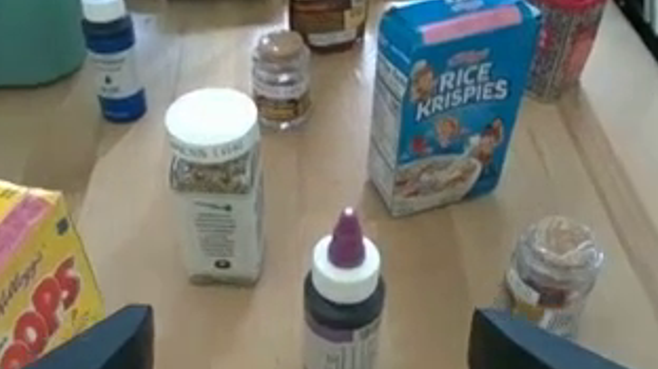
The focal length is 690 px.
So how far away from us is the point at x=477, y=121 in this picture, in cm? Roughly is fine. 40 centimeters
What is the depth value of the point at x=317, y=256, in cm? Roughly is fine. 28 centimeters
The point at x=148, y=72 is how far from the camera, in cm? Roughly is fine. 55 centimeters
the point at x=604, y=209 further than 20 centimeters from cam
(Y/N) Y
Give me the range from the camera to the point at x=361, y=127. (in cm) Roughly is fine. 50 centimeters
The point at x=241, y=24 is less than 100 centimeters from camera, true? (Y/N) Y
